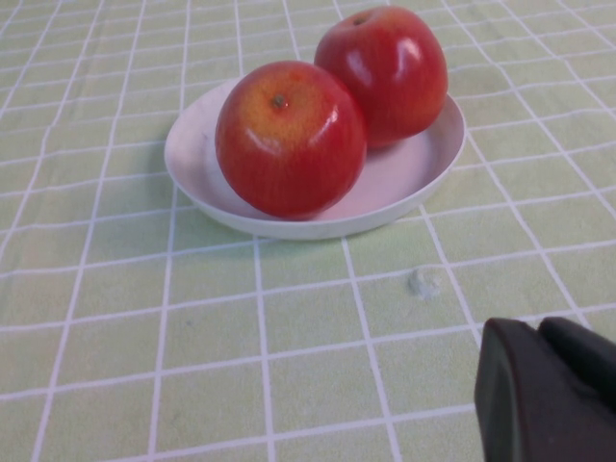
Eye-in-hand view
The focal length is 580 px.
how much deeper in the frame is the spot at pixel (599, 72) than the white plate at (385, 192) 78 millimeters.
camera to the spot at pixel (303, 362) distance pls 262 millimeters.
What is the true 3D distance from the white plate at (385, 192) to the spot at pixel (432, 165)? 37 millimeters.
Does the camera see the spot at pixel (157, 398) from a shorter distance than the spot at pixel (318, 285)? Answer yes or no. Yes.
